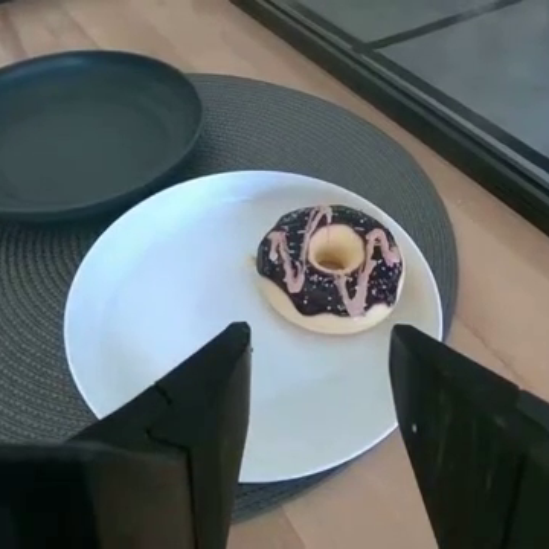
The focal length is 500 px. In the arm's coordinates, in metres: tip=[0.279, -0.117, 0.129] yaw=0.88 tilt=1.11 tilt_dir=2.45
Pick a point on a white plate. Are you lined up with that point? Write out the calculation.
White plate: at (163, 288)
Going straight down, the gripper lands at: (302, 536)
Gap right in the picture ≈ -0.074 m
Gap up in the picture ≈ 0.123 m
Picture right, in the arm's axes = (cos(yaw), sin(yaw)) = (cos(0.88), sin(0.88)) = (0.637, 0.771)
Picture up, in the arm's axes = (-sin(yaw), cos(yaw)) = (-0.771, 0.637)
Move = gap right × picture right + gap up × picture up = -0.074 × (0.637, 0.771) + 0.123 × (-0.771, 0.637) = (-0.142, 0.021) m
New position = tip + move = (0.279, -0.117) + (-0.142, 0.021) = (0.137, -0.096) m
Distance to move = √((-0.142)² + 0.021²) = 0.144 m
Lined up (within 0.02 m)? 0.144 ≥ 0.02, so no
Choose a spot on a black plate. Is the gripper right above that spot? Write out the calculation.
Black plate: at (58, 139)
Going straight down, the gripper lands at: (302, 536)
Gap right in the picture ≈ -0.170 m
Gap up in the picture ≈ 0.259 m
Picture right, in the arm's axes = (cos(yaw), sin(yaw)) = (cos(0.88), sin(0.88)) = (0.637, 0.771)
Picture up, in the arm's axes = (-sin(yaw), cos(yaw)) = (-0.771, 0.637)
Move = gap right × picture right + gap up × picture up = -0.170 × (0.637, 0.771) + 0.259 × (-0.771, 0.637) = (-0.308, 0.034) m
New position = tip + move = (0.279, -0.117) + (-0.308, 0.034) = (-0.029, -0.083) m
Distance to move = √((-0.308)² + 0.034²) = 0.310 m
Lined up (within 0.02 m)? 0.310 ≥ 0.02, so no
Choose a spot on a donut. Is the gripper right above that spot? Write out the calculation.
Donut: at (330, 258)
Going straight down, the gripper lands at: (302, 536)
Gap right in the picture ≈ 0.018 m
Gap up in the picture ≈ 0.133 m
Picture right, in the arm's axes = (cos(yaw), sin(yaw)) = (cos(0.88), sin(0.88)) = (0.637, 0.771)
Picture up, in the arm's axes = (-sin(yaw), cos(yaw)) = (-0.771, 0.637)
Move = gap right × picture right + gap up × picture up = 0.018 × (0.637, 0.771) + 0.133 × (-0.771, 0.637) = (-0.091, 0.099) m
New position = tip + move = (0.279, -0.117) + (-0.091, 0.099) = (0.188, -0.018) m
Distance to move = √((-0.091)² + 0.099²) = 0.134 m
Lined up (within 0.02 m)? 0.134 ≥ 0.02, so no
